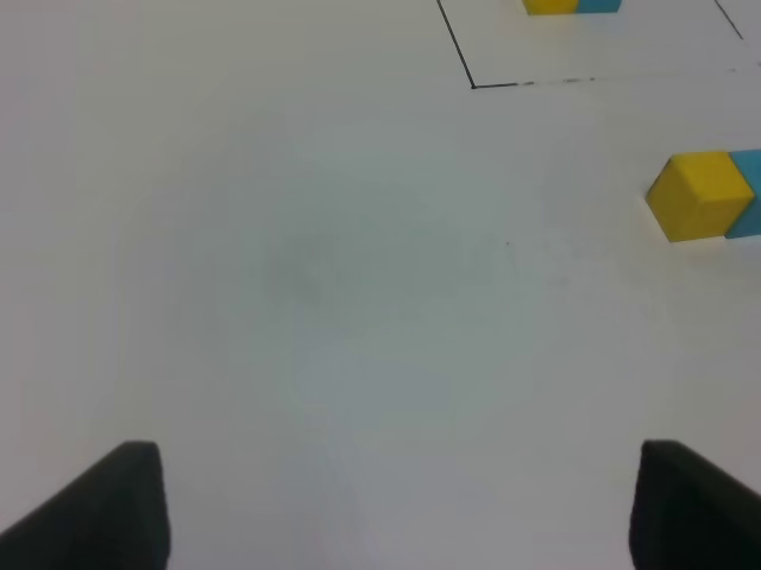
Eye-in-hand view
Based on this wrist cam shot, is the yellow block @ column 702, row 192 left of where the TCP is now?
no
How far ahead, along the approach direction, is the yellow block @ column 702, row 192 from the gripper fingers (mm)? Roughly is fine.
318 mm
